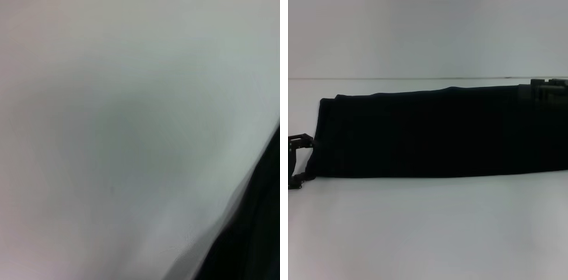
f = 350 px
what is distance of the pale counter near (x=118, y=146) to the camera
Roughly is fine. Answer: 5 inches, roughly.
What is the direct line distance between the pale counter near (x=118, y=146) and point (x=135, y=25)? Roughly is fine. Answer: It's about 2 inches.
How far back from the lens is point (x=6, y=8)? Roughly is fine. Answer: Its depth is about 4 inches.
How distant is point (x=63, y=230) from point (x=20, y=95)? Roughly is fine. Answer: About 2 inches, straight-line.
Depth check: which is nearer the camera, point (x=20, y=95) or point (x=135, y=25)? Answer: Point (x=20, y=95) sits closer.
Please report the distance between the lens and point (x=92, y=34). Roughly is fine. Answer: Looks like 5 inches.
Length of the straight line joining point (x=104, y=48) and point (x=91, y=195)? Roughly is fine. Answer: The distance is about 2 inches.
